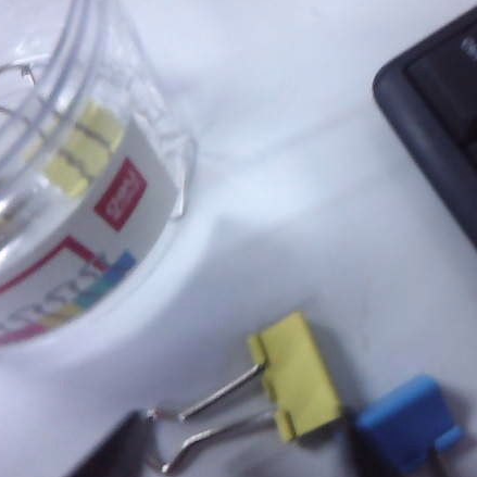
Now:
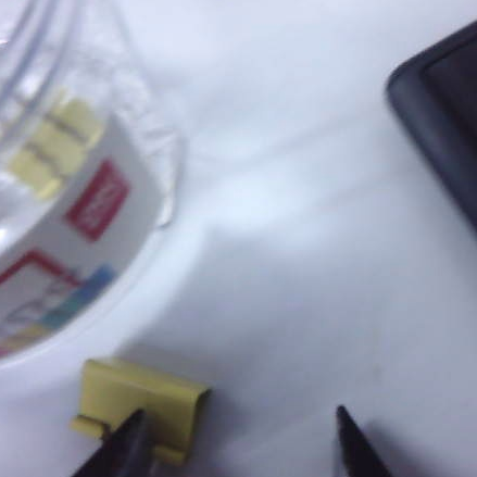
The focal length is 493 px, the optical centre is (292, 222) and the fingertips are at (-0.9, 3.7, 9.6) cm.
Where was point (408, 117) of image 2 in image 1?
[392, 114]
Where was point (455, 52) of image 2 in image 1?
[433, 51]
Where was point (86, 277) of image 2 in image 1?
[111, 262]
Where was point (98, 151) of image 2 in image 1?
[120, 152]
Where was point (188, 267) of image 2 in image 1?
[200, 254]
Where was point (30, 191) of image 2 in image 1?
[62, 192]
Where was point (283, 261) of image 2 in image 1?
[285, 247]
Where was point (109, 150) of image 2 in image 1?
[129, 151]
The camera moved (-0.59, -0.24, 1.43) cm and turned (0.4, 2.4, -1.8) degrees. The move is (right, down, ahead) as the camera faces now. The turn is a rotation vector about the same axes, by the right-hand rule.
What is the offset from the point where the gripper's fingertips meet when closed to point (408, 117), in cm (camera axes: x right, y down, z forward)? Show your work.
Same point in image 1: (392, 114)
Lens distortion: small
Corrected for the turn = (392, 114) rotated by (-0.4, -2.4, 1.8) degrees = (374, 121)
Shift in x = 374 - 408 = -34 px
Pixels from centre = 374 - 292 = 82 px
Depth = (focal length × move right - pixels from centre × move ahead) / shift = (493 × (-0.59) - 82 × 1.43) / (-34) = (-290.87 - 117.26) / (-34) = -408.13 / (-34) = 12.0 cm
Right of the camera = (x - centre x) × depth / focal length = (408 - 292) × 12.0 / 493 = 2.8 cm
Down from the camera = (y - centre y) × depth / focal length = (117 - 222) × 12.0 / 493 = -2.6 cm
From the fingertips = (right, down, depth) - fingertips = (2.8, -2.6, 12.0) - (-0.9, 3.7, 9.6) = (3.7, -6.3, 2.4) cm
Is that point where the fingertips would close? no
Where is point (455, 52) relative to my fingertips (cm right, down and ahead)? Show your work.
Same point in image 1: (433, 51)
Lens distortion: small
Corrected for the turn = (433, 51) rotated by (-0.4, -2.4, 1.8) degrees = (416, 61)
Shift in x = 416 - 455 = -39 px
Pixels from centre = 416 - 292 = 124 px
Depth = (focal length × move right - pixels from centre × move ahead) / shift = (493 × (-0.59) - 124 × 1.43) / (-39) = (-290.87 - 177.32) / (-39) = -468.19 / (-39) = 12.0 cm
Right of the camera = (x - centre x) × depth / focal length = (455 - 292) × 12.0 / 493 = 4.0 cm
Down from the camera = (y - centre y) × depth / focal length = (52 - 222) × 12.0 / 493 = -4.1 cm
From the fingertips = (right, down, depth) - fingertips = (4.0, -4.1, 12.0) - (-0.9, 3.7, 9.6) = (4.9, -7.8, 2.4) cm
Is that point where the fingertips would close? no
